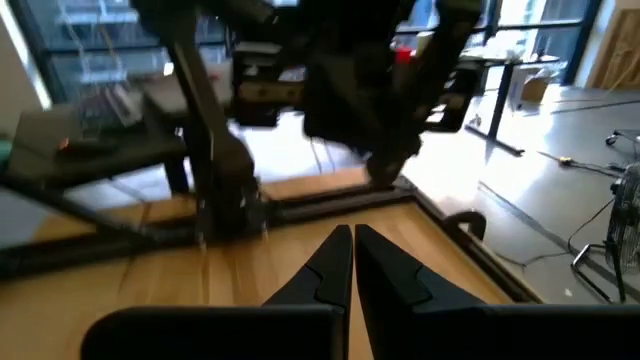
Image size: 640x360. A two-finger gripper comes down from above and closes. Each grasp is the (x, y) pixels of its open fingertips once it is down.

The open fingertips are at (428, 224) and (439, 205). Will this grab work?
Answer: No

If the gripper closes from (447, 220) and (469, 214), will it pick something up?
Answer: No

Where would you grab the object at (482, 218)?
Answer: [[441, 210], [488, 229]]

